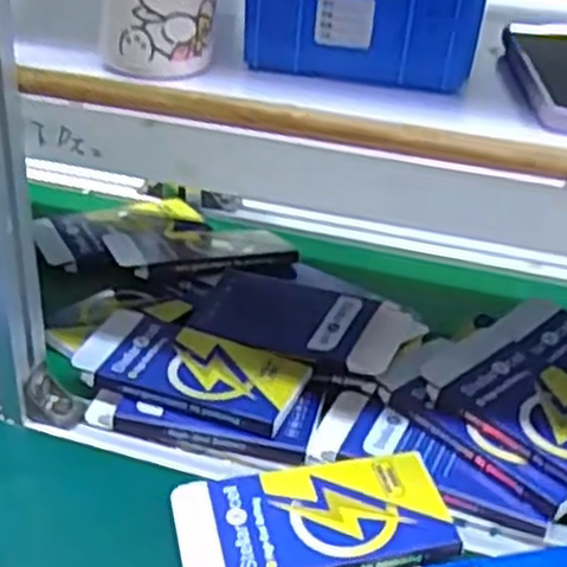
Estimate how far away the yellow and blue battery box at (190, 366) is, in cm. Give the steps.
Endpoints: (85, 339), (297, 401)
Physical size ≈ 15.6 cm
Size in the image = √((297 - 85)² + (401 - 339)²) = 221 px
Focal length ≈ 870 px
Depth = focal length × physical size / size in the image = 870 × 15.6 / 221 = 61.4 cm
